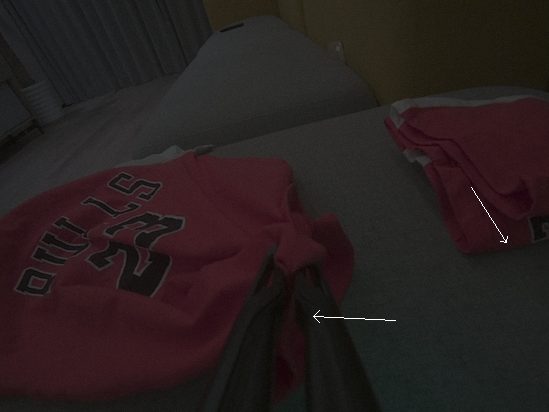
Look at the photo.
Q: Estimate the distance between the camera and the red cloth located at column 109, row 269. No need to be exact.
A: 21cm
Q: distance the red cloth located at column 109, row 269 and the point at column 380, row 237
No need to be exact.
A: 20cm
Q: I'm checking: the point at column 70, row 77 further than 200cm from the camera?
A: yes
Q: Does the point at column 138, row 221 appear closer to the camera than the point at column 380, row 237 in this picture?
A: no
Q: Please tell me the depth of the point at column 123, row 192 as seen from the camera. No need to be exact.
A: 29cm
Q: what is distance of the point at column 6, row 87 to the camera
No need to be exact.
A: 237cm
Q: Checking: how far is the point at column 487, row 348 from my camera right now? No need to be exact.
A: 13cm
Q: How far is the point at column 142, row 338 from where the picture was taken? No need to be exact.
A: 15cm
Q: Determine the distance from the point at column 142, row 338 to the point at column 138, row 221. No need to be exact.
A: 11cm
